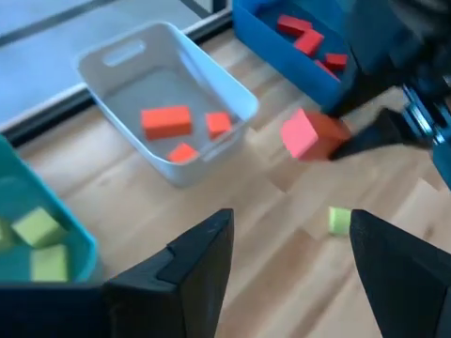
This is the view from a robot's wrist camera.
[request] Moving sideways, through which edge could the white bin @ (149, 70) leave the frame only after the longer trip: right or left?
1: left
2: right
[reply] 2
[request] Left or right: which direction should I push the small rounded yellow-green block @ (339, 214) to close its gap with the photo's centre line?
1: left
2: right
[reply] 1
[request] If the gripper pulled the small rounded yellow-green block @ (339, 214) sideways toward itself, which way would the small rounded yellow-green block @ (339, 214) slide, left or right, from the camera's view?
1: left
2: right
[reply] 1
